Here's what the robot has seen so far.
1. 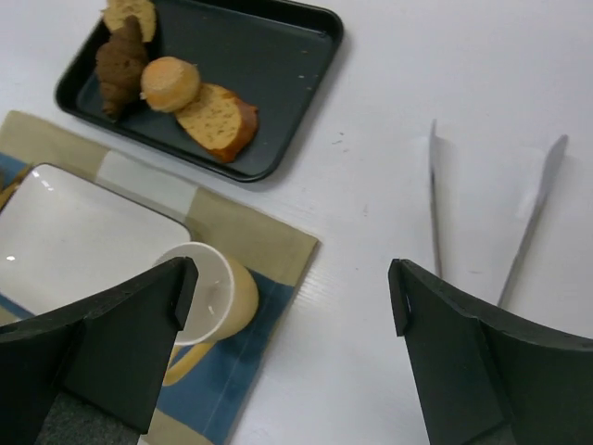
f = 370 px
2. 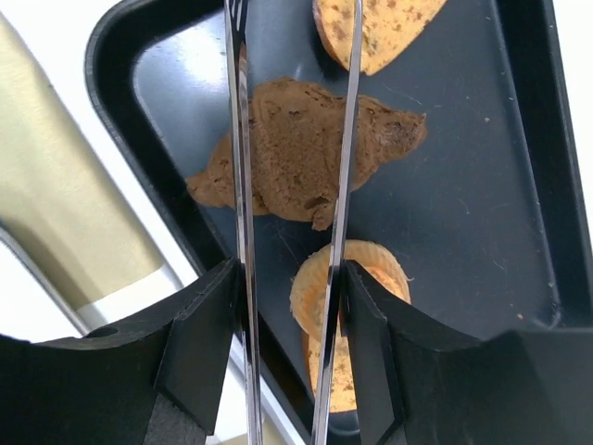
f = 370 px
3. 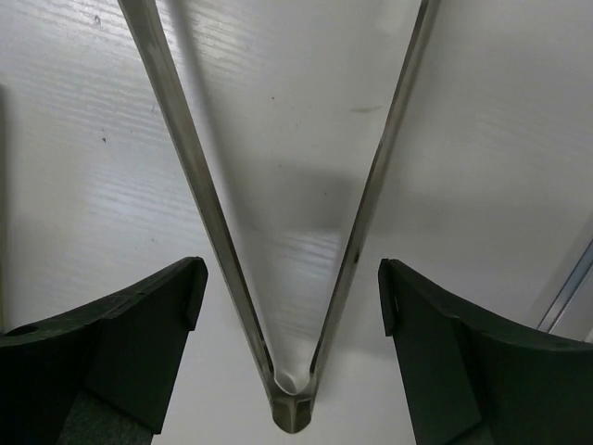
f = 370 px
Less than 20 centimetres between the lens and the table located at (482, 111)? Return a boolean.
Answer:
true
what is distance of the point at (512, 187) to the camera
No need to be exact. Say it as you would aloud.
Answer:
sixteen centimetres
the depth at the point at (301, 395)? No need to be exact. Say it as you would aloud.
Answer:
twenty-one centimetres
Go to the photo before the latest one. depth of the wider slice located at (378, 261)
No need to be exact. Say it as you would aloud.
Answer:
nineteen centimetres
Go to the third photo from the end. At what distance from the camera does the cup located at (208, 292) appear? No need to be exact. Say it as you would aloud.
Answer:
thirty-six centimetres
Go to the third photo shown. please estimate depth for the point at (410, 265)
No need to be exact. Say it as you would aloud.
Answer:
seventeen centimetres
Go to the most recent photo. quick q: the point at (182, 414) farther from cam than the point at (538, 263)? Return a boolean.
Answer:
true
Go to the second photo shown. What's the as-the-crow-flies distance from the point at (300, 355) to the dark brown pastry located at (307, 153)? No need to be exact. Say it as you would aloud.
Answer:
sixteen centimetres
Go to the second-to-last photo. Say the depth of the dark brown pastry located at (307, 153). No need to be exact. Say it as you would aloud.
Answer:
seventeen centimetres
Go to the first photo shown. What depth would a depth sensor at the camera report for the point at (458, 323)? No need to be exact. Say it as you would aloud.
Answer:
nine centimetres
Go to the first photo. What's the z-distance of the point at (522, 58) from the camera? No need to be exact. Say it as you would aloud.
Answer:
forty centimetres
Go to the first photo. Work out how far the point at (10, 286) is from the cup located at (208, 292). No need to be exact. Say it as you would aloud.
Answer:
twenty-four centimetres
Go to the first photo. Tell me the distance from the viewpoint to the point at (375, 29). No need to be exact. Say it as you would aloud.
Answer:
forty-four centimetres
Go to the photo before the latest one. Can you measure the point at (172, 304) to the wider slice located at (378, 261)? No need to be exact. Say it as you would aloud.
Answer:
twelve centimetres
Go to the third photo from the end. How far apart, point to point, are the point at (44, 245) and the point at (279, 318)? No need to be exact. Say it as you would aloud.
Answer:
thirty centimetres
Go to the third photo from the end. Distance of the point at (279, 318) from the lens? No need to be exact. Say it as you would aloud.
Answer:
thirty-six centimetres
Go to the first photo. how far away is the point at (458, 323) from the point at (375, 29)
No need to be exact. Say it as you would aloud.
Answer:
forty-four centimetres
